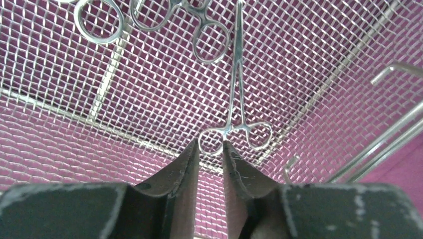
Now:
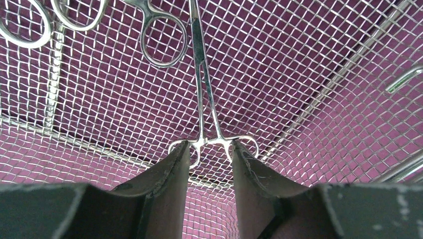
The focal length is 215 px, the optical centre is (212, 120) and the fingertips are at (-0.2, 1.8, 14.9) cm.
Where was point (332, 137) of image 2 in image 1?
[330, 122]
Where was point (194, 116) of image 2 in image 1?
[224, 107]
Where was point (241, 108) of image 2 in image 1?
[261, 99]
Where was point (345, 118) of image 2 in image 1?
[339, 107]
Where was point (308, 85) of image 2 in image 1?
[311, 82]
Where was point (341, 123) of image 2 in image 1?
[336, 111]
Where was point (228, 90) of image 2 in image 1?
[253, 85]
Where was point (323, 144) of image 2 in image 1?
[322, 129]
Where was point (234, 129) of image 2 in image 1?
[254, 117]
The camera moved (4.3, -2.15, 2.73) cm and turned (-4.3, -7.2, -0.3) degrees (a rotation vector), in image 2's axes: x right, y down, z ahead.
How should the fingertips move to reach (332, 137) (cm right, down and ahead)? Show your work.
Match in image 1: (330, 122)
Lens distortion: small
With the camera's turn undone = (330, 122) rotated by (4.3, 7.2, 0.3) degrees = (368, 106)
Parallax in x = 368 - 332 = 36 px
Pixels from centre = 368 - 212 = 156 px
Depth = (focal length × move right - pixels from centre × move ahead) / parallax = (215 × 4.3 - 156 × 2.73) / 36 = (924.5 - 425.88) / 36 = 498.62 / 36 = 13.9 cm
Right of the camera = (x - centre x) × depth / focal length = (332 - 212) × 13.9 / 215 = 7.8 cm
Down from the camera = (y - centre y) × depth / focal length = (137 - 120) × 13.9 / 215 = 1.1 cm
From the fingertips = (right, down, depth) - fingertips = (7.8, 1.1, 13.9) - (-0.2, 1.8, 14.9) = (8.0, -0.7, -1.0) cm
Between the fingers? no
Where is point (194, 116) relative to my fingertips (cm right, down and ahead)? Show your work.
Match in image 1: (224, 107)
Lens distortion: small
With the camera's turn undone = (224, 107) rotated by (4.3, 7.2, 0.3) degrees = (252, 90)
Parallax in x = 252 - 194 = 58 px
Pixels from centre = 252 - 212 = 40 px
Depth = (focal length × move right - pixels from centre × move ahead) / parallax = (215 × 4.3 - 40 × 2.73) / 58 = (924.5 - 109.2) / 58 = 815.3 / 58 = 14.1 cm
Right of the camera = (x - centre x) × depth / focal length = (194 - 212) × 14.1 / 215 = -1.2 cm
Down from the camera = (y - centre y) × depth / focal length = (116 - 120) × 14.1 / 215 = -0.3 cm
From the fingertips = (right, down, depth) - fingertips = (-1.2, -0.3, 14.1) - (-0.2, 1.8, 14.9) = (-1.0, -2.1, -0.8) cm
Between the fingers? no
